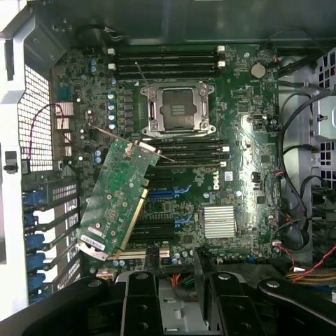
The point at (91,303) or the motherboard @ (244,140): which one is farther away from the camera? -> motherboard @ (244,140)
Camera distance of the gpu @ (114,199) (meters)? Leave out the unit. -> 0.357
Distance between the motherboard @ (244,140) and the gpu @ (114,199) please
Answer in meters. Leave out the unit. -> 0.196
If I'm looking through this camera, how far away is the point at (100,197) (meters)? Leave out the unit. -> 0.360
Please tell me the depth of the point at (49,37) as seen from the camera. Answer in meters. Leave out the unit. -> 0.283
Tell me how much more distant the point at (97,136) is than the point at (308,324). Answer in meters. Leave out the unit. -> 0.299
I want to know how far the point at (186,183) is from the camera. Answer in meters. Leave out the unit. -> 0.388
